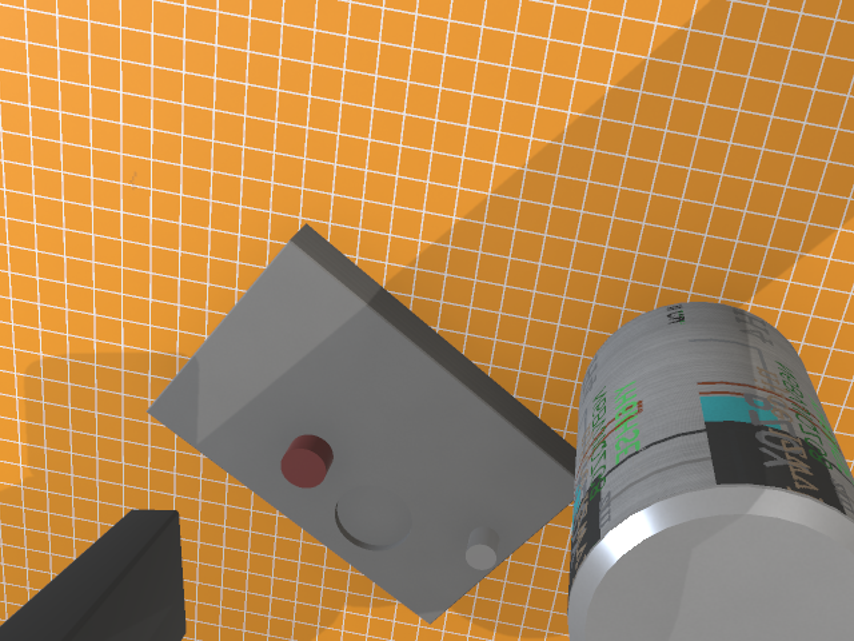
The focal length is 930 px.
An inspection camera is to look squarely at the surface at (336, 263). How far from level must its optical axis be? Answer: 0°
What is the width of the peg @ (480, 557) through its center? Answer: 1.0 centimeters
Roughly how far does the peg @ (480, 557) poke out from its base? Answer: 1.0 centimeters
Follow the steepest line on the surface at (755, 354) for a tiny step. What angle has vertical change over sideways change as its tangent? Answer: 90°
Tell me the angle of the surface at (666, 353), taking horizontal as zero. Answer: 90°
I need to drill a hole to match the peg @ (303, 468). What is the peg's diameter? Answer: 1.5 centimeters
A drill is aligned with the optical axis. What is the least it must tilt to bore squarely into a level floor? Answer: 26°
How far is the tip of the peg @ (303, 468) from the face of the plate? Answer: 0.9 centimeters
